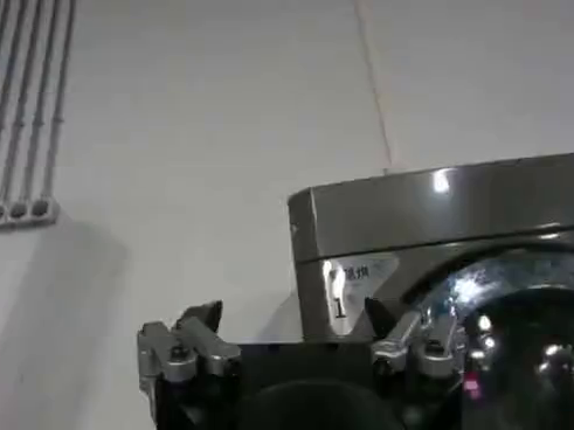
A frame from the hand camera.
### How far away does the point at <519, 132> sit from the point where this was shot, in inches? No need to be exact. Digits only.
64

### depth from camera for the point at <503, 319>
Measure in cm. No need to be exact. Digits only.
60

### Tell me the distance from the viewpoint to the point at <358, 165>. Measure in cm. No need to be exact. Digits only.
161

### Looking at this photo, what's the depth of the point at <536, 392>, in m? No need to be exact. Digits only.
0.58

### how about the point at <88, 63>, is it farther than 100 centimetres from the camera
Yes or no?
yes

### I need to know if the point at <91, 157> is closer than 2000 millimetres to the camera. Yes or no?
yes

